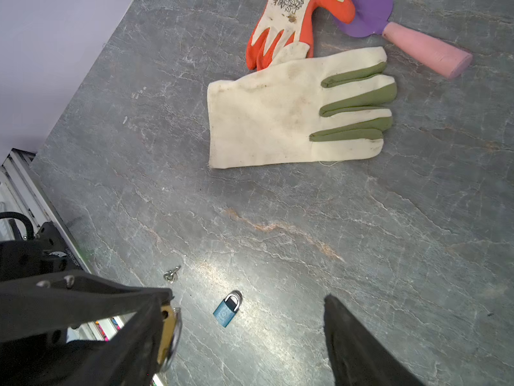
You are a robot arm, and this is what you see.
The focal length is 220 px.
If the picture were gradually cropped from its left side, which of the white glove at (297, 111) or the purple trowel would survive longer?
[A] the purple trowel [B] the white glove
[A] the purple trowel

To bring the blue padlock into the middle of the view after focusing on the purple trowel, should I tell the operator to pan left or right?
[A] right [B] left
[B] left

